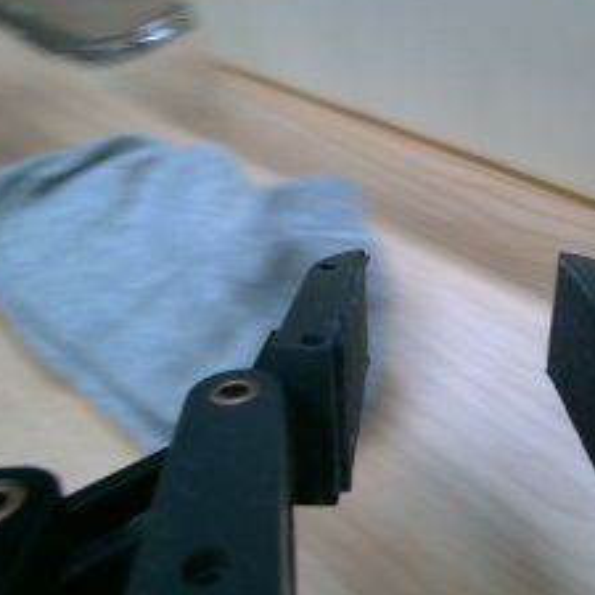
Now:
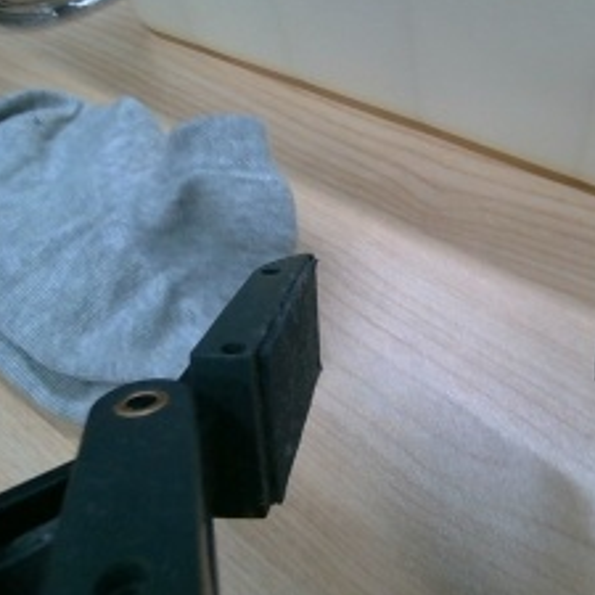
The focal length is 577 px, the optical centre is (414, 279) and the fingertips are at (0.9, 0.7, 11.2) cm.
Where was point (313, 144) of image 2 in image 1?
[384, 182]
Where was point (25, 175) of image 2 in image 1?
[117, 220]
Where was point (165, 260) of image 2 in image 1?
[257, 311]
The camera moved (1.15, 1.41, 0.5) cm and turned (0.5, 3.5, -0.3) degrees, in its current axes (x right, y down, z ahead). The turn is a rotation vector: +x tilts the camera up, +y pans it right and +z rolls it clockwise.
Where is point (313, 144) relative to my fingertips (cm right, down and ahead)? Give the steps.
Match in image 1: (384, 182)
Lens distortion: small
Corrected for the turn = (384, 182) rotated by (-0.5, -3.5, 0.3) degrees = (349, 186)
Disparity in y = 186 - 144 = 42 px
Pixels from centre = 186 - 279 = -93 px
Depth = (focal length × move down - pixels from centre × move ahead) / disparity = (577 × 1.41 - (-93) × 0.5) / 42 = (813.57 - (-46.5)) / 42 = 860.07 / 42 = 20.5 cm
Right of the camera = (x - centre x) × depth / focal length = (313 - 414) × 20.5 / 577 = -3.6 cm
Down from the camera = (y - centre y) × depth / focal length = (144 - 279) × 20.5 / 577 = -4.8 cm
From the fingertips = (right, down, depth) - fingertips = (-3.6, -4.8, 20.5) - (0.9, 0.7, 11.2) = (-4.5, -5.5, 9.3) cm
Is that point where the fingertips would close? no
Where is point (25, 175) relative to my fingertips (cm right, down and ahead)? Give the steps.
Match in image 1: (117, 220)
Lens distortion: small
Corrected for the turn = (117, 220) rotated by (-0.5, -3.5, 0.3) degrees = (72, 221)
Disparity in x = 72 - 25 = 47 px
Pixels from centre = 72 - 414 = -342 px
Depth = (focal length × move right - pixels from centre × move ahead) / disparity = (577 × 1.15 - (-342) × 0.5) / 47 = (663.55 - (-171)) / 47 = 834.55 / 47 = 17.8 cm
Right of the camera = (x - centre x) × depth / focal length = (25 - 414) × 17.8 / 577 = -12.0 cm
Down from the camera = (y - centre y) × depth / focal length = (175 - 279) × 17.8 / 577 = -3.2 cm
From the fingertips = (right, down, depth) - fingertips = (-12.0, -3.2, 17.8) - (0.9, 0.7, 11.2) = (-12.9, -3.9, 6.6) cm
Is that point where the fingertips would close? no
